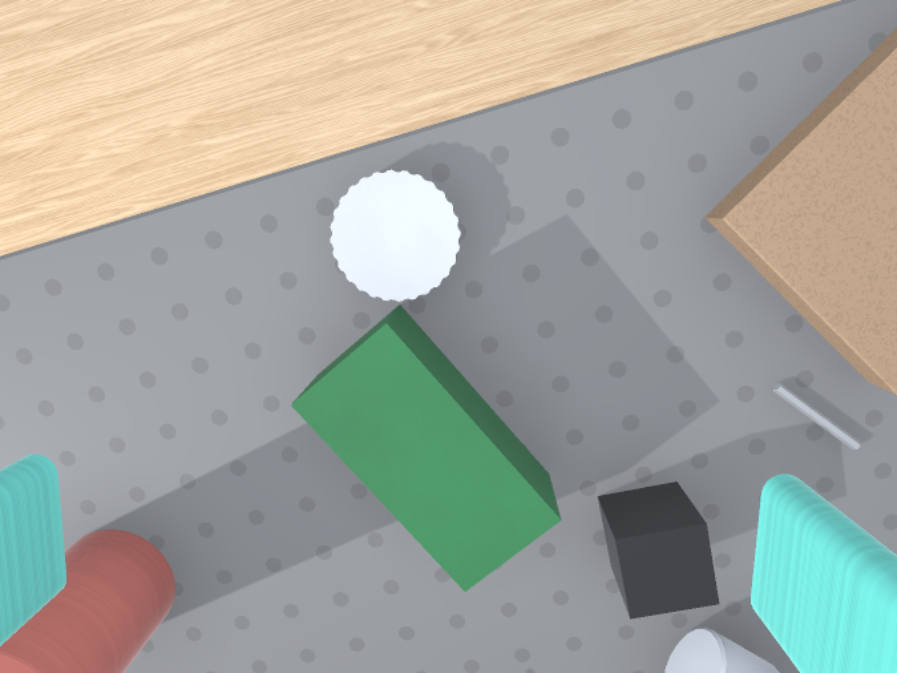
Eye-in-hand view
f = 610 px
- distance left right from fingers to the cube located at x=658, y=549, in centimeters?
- right 8.6cm
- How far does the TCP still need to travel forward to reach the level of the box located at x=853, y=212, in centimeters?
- 14.8cm
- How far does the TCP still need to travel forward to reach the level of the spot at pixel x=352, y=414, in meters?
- 0.133m
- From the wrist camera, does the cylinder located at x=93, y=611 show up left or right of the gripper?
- left
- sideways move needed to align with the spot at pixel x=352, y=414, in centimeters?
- left 3.4cm
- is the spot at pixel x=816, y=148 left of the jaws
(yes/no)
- no
